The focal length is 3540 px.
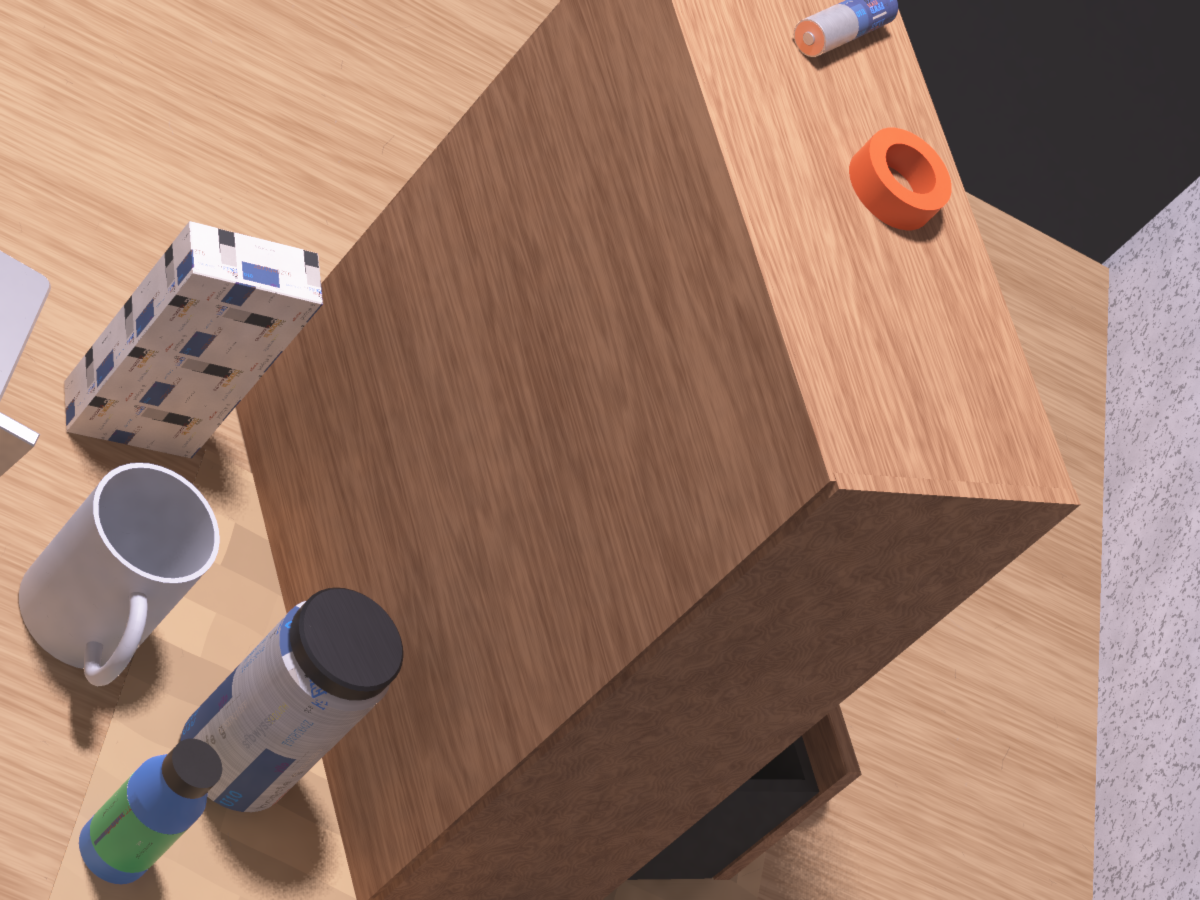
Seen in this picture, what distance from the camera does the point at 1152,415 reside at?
259.7 cm

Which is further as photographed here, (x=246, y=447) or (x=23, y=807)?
(x=246, y=447)

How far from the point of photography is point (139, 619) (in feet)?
6.441

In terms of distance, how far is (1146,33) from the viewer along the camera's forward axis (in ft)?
13.454

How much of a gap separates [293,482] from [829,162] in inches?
18.01

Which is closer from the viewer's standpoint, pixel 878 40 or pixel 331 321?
pixel 878 40

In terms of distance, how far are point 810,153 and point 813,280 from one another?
0.087 metres

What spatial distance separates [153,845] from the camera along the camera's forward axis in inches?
76.27

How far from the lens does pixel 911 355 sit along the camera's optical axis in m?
1.798

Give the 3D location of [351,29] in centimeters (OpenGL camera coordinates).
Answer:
(-17.2, 29.1, -244.5)

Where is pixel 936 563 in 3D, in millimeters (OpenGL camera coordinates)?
(174, -59, -1824)

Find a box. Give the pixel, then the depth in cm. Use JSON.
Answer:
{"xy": [192, 340], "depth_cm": 205.9}

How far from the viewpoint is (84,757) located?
2.006 metres

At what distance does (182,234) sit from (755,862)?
55.1 centimetres

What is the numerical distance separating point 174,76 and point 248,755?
0.544 meters

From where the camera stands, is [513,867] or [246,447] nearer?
[513,867]

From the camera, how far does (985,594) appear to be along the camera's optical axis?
2485 millimetres

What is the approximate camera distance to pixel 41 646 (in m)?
2.030
